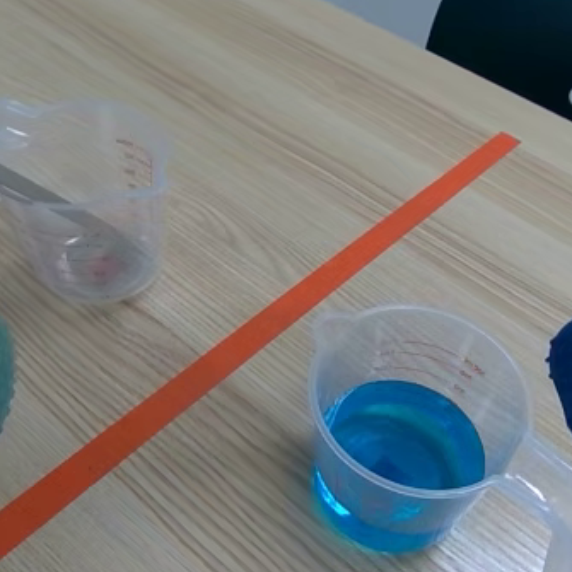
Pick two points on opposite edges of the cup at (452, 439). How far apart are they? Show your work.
Actual size ≈ 10.5 cm
Endpoints: (408, 550), (492, 339)
Apparent size = √((492 − 408)² + (550 − 339)²) = 227 px
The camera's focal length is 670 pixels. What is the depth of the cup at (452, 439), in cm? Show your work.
Depth = focal length × actual size ÷ apparent size = 670 × 10.5 ÷ 227 = 31.0 cm
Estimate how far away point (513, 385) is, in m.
0.297
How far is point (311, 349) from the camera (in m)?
0.395
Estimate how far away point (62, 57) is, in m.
0.562
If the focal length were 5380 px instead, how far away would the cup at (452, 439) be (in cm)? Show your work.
Depth = focal length × actual size ÷ apparent size = 5380 × 10.5 ÷ 227 = 248.9 cm
